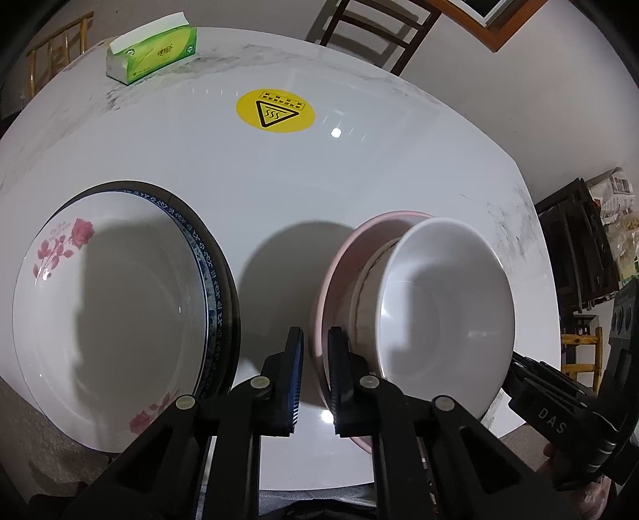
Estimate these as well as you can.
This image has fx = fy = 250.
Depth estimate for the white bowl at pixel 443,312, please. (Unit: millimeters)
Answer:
Around 162 mm
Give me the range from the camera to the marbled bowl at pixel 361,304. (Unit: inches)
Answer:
Around 4.3 in
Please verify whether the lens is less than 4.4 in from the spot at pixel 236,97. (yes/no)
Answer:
No
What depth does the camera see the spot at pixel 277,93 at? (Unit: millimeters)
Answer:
Around 260 mm
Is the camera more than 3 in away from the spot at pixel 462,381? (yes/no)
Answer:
Yes
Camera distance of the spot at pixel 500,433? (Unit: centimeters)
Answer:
Around 21.8 cm
